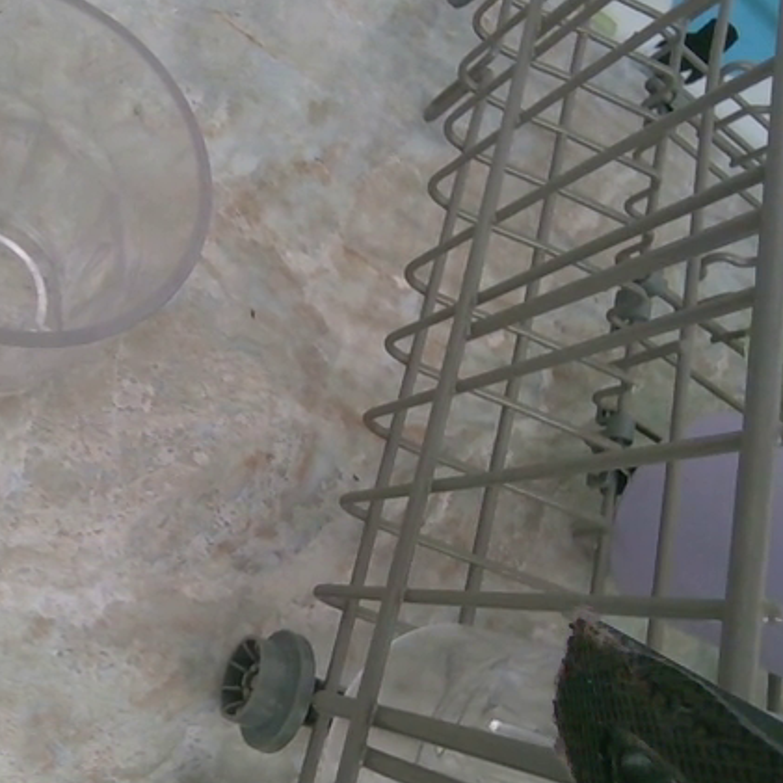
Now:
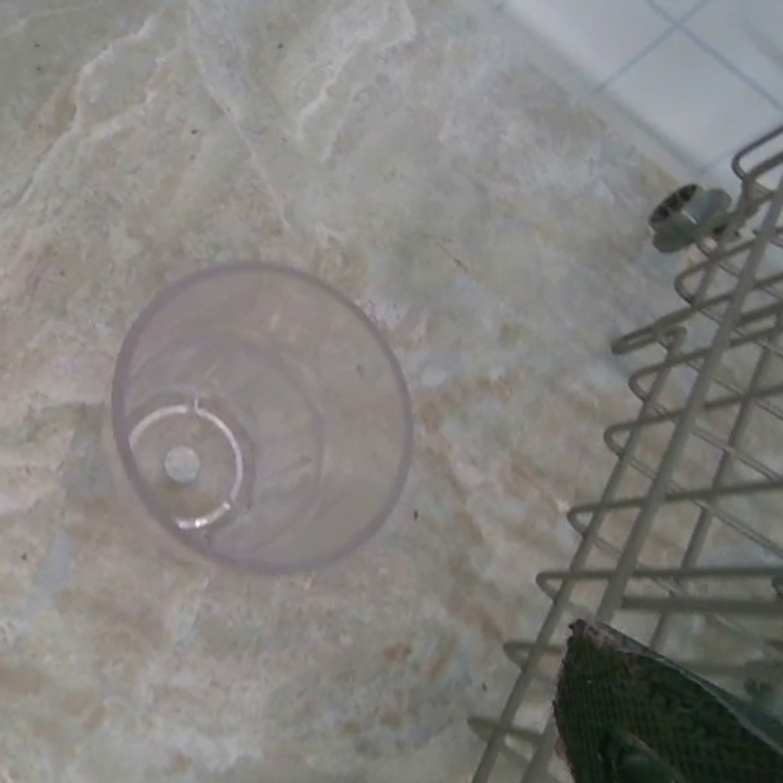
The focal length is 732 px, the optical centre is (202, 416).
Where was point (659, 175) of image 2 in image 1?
out of view
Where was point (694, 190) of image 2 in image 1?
out of view
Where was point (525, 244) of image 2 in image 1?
[318, 13]
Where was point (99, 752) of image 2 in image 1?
out of view
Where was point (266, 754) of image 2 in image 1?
[138, 594]
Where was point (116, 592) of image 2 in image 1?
out of view
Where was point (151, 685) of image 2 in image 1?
out of view
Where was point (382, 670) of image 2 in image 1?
[246, 481]
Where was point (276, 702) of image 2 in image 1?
[137, 538]
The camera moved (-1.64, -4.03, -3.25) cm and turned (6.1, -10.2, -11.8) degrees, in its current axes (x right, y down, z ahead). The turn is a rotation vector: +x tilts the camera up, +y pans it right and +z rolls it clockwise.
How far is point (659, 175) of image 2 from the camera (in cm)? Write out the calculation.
Match in image 1: out of view, so can't triangulate
Estimated depth ~ 38.9 cm
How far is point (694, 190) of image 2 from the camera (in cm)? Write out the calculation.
Match in image 1: out of view, so can't triangulate
Estimated depth ~ 35.2 cm
